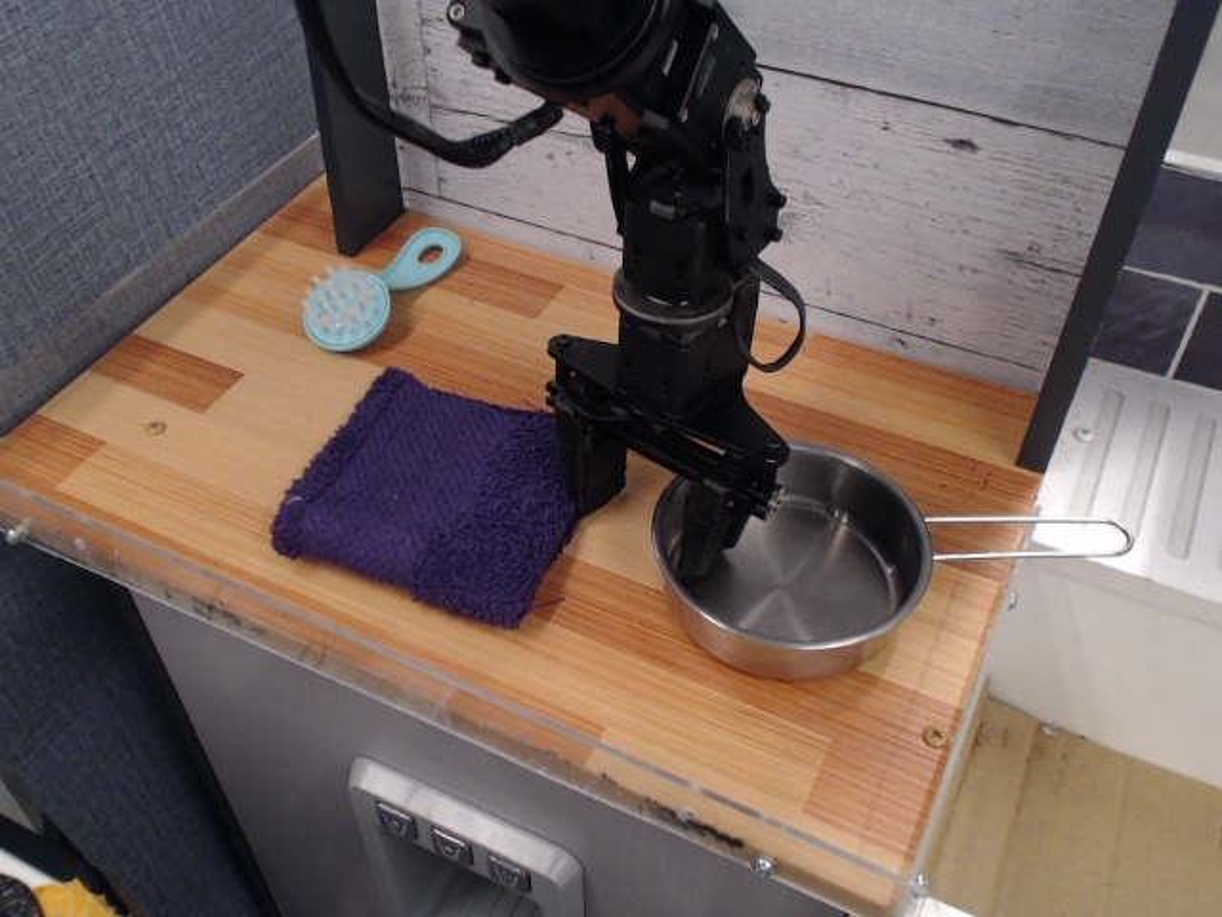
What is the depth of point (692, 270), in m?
0.359
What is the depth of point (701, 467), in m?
0.408
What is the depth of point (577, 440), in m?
0.431
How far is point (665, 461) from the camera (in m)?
0.419
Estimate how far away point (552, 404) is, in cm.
44.5
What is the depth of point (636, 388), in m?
0.400
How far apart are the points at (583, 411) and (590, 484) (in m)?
0.034
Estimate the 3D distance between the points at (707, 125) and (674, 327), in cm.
7.1
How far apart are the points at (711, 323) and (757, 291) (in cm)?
2.7
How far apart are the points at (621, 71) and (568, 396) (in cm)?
17.9
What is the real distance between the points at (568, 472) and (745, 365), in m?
0.080
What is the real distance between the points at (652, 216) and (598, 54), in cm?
9.8
